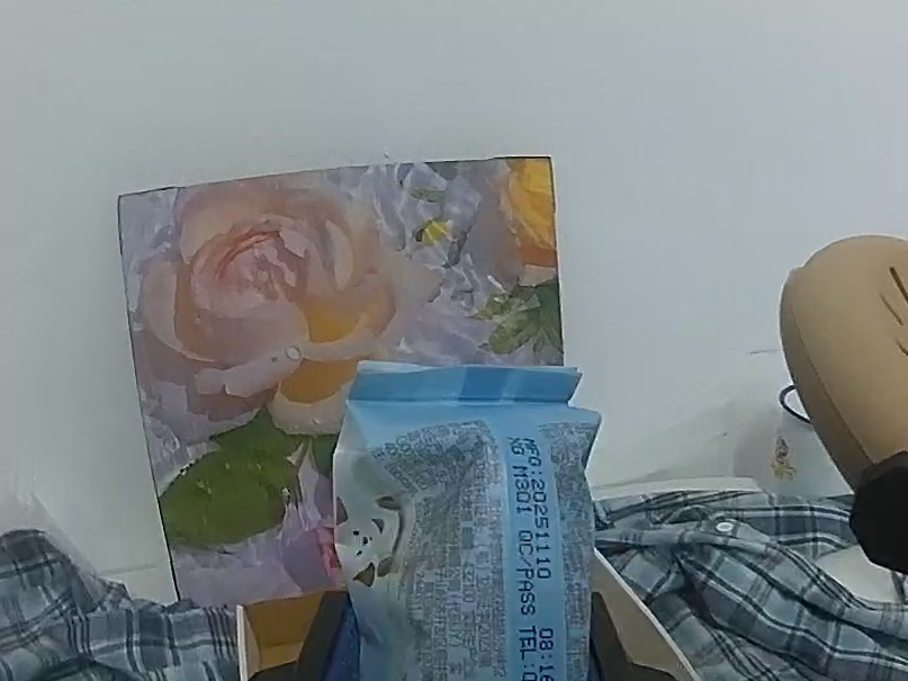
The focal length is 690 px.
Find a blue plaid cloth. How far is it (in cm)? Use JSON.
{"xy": [21, 660], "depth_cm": 35.3}
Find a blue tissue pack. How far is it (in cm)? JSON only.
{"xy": [465, 508], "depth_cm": 9.5}
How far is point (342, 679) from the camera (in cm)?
9.4
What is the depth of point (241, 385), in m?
0.440
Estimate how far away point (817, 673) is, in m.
0.392
